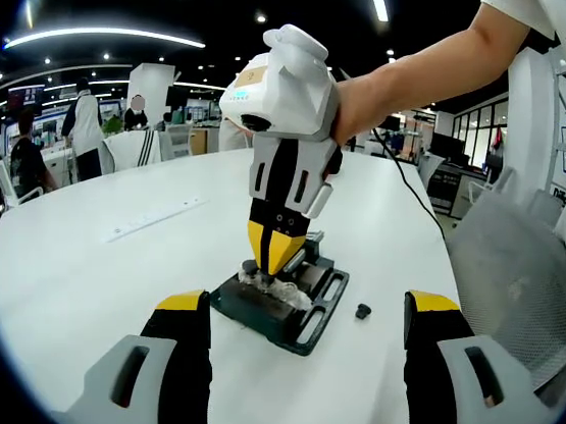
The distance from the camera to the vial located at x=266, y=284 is 21.3 centimeters.
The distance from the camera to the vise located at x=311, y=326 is 22.0 centimeters.
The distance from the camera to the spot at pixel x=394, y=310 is 23.8 centimeters.
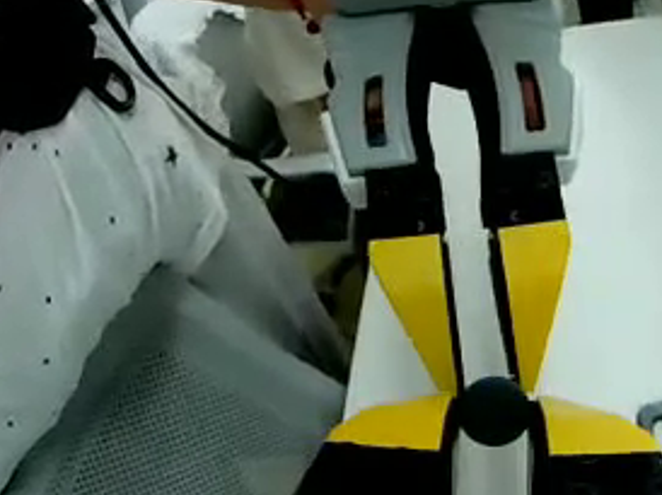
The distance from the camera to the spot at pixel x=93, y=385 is 26.0 centimeters.
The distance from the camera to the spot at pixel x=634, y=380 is 26.5 centimeters.
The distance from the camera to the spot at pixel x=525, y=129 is 14.5 centimeters.
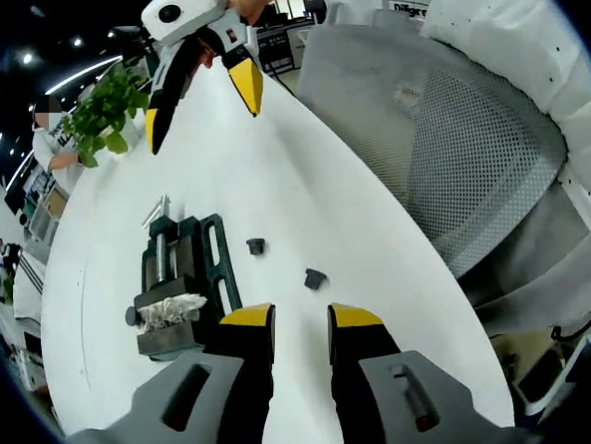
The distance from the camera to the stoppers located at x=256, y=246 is 20.6 centimeters.
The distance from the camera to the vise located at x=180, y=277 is 16.6 centimeters.
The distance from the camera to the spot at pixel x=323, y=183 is 24.4 centimeters.
